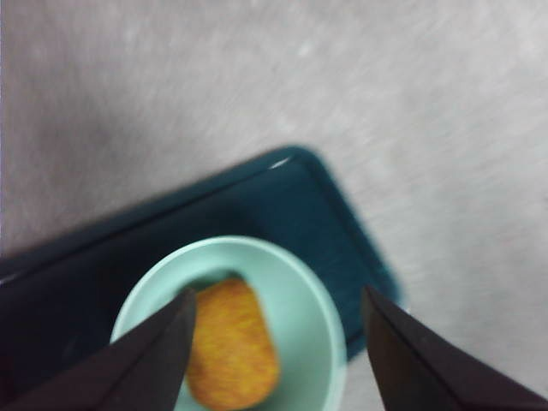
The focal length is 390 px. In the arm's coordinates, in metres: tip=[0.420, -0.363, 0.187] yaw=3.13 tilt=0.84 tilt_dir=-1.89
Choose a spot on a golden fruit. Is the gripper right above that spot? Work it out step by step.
Golden fruit: pixel (231, 342)
Where the gripper would land: (219, 337)
Error right in the image ≈ 0.008 m
Error up in the image ≈ -0.002 m
Image right, in the arm's axes = (cos(yaw), sin(yaw)) = (cos(3.13), sin(3.13)) = (-1.000, 0.012)
Image up, in the arm's axes = (-sin(yaw), cos(yaw)) = (-0.012, -1.000)
Move = error right × image right + error up × image up = 0.008 × (-1.000, 0.012) + (-0.002) × (-0.012, -1.000) = (-0.008, 0.002) m
New position = tip + move = (0.420, -0.363) + (-0.008, 0.002) = (0.412, -0.361) m
Length of the move = √((-0.008)² + 0.002²) = 0.008 m
Lined up (within 0.02 m)? 0.008 < 0.02, so yes
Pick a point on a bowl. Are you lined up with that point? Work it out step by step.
Bowl: pixel (319, 302)
Where the gripper would land: (219, 337)
Error right in the image ≈ 0.058 m
Error up in the image ≈ 0.021 m
Image right, in the arm's axes = (cos(yaw), sin(yaw)) = (cos(3.13), sin(3.13)) = (-1.000, 0.012)
Image up, in the arm's axes = (-sin(yaw), cos(yaw)) = (-0.012, -1.000)
Move = error right × image right + error up × image up = 0.058 × (-1.000, 0.012) + 0.021 × (-0.012, -1.000) = (-0.058, -0.020) m
New position = tip + move = (0.420, -0.363) + (-0.058, -0.020) = (0.362, -0.383) m
Length of the move = √((-0.058)² + (-0.020)²) = 0.061 m
Lined up (within 0.02 m)? 0.061 ≥ 0.02, so no
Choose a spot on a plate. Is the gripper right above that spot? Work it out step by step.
Plate: pixel (324, 205)
Where the gripper would land: (219, 337)
Error right in the image ≈ 0.085 m
Error up in the image ≈ 0.107 m
Image right, in the arm's axes = (cos(yaw), sin(yaw)) = (cos(3.13), sin(3.13)) = (-1.000, 0.012)
Image up, in the arm's axes = (-sin(yaw), cos(yaw)) = (-0.012, -1.000)
Move = error right × image right + error up × image up = 0.085 × (-1.000, 0.012) + 0.107 × (-0.012, -1.000) = (-0.086, -0.106) m
New position = tip + move = (0.420, -0.363) + (-0.086, -0.106) = (0.334, -0.469) m
Length of the move = √((-0.086)² + (-0.106)²) = 0.136 m
Lined up (within 0.02 m)? 0.136 ≥ 0.02, so no
